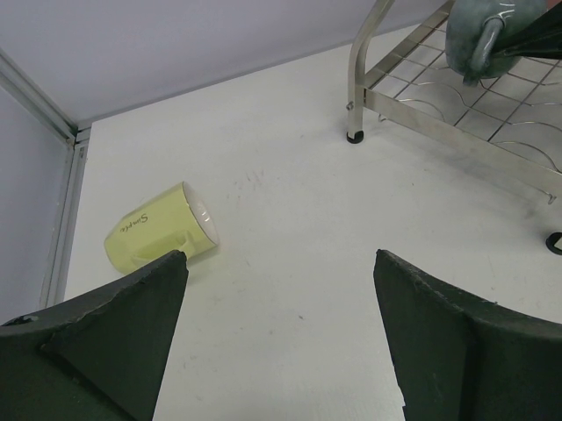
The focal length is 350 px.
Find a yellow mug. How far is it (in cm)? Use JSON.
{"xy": [174, 221], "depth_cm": 36.8}
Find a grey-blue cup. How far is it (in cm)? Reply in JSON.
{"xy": [479, 22], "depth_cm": 36.4}
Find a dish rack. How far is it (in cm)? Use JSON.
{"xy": [504, 122], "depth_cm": 43.4}
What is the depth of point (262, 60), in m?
0.611
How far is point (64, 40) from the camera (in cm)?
52.3
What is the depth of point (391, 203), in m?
0.413
